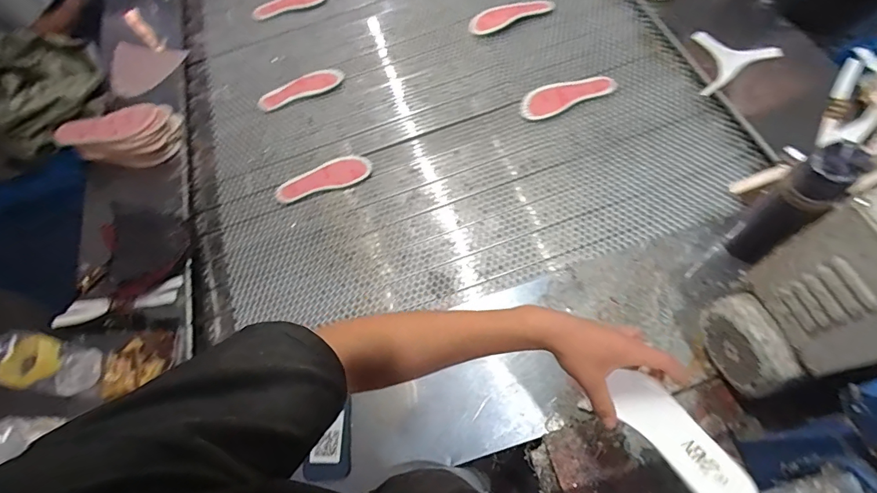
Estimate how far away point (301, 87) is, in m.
1.091
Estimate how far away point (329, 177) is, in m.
0.979
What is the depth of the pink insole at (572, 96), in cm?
99.8
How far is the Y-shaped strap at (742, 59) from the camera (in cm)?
94.6
